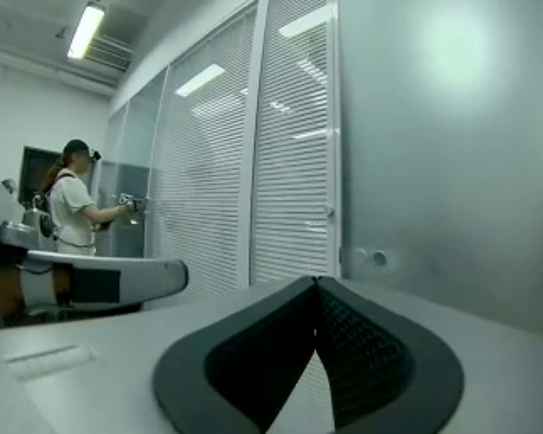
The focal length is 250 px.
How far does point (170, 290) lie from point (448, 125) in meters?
0.68

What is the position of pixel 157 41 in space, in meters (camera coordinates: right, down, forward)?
(-1.247, -1.692, 2.153)

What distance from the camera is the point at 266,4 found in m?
1.00

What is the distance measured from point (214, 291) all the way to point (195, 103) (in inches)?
41.18

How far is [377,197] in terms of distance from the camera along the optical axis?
0.67 m

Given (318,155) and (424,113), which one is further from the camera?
(318,155)

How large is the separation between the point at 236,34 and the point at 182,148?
0.73 metres

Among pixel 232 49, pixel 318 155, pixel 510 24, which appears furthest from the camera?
pixel 232 49

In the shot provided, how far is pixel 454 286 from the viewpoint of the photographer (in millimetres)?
534

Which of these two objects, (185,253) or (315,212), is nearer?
(315,212)

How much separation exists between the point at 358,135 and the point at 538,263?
23.27 inches

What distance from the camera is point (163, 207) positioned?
64.64 inches

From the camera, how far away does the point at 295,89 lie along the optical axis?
880 mm

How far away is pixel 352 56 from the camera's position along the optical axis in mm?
702

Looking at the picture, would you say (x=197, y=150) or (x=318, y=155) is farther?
(x=197, y=150)

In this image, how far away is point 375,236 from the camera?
681 mm

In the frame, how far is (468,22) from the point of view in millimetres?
428

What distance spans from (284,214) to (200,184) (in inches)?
23.77

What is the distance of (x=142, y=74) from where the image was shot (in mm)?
2327

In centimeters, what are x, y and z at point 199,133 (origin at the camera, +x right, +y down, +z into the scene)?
(-41.1, -44.4, 135.9)

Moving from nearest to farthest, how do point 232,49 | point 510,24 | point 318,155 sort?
1. point 510,24
2. point 318,155
3. point 232,49

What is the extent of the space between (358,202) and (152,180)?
5.211ft

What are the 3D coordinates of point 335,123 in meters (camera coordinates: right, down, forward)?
(0.200, -0.297, 0.755)
